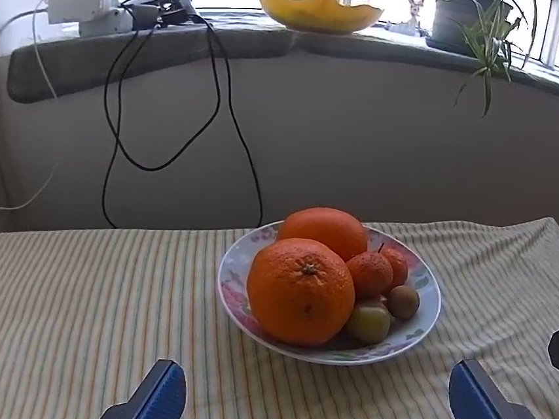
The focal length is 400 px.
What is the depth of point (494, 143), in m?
0.63
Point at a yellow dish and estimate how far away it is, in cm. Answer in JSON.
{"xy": [319, 12], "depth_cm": 46.7}
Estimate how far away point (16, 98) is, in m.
0.42
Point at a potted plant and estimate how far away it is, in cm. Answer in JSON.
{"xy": [472, 12], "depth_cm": 47.8}
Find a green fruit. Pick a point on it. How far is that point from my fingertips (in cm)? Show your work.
Where the fingertips would meet: at (317, 362), depth ~ 13.1 cm
Green fruit: at (370, 322), depth ~ 27.3 cm
Forward = object depth - fingertip depth = 27.3 - 13.1 = 14.2 cm
Right of the fingertips ~ 3.7 cm
Down from the fingertips ~ 1.0 cm
Distance = sqrt(forward**2 + right**2 + down**2) = sqrt(14.2**2 + 3.7**2 + 1.0**2) = 14.7 cm
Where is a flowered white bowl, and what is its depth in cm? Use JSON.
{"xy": [407, 334], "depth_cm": 28.2}
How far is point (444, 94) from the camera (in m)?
0.56
